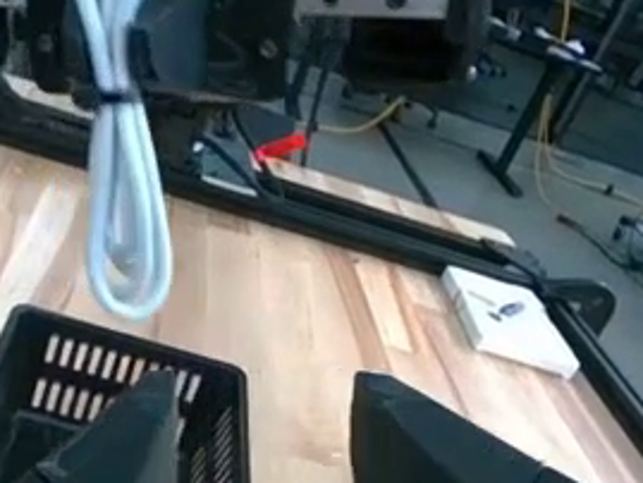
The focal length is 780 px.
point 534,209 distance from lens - 4.0 meters
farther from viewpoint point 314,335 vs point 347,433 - point 314,335
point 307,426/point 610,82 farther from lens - point 610,82
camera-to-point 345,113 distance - 4.2 meters
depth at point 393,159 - 3.9 meters
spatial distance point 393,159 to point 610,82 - 1.4 meters
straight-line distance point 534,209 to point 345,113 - 1.1 meters
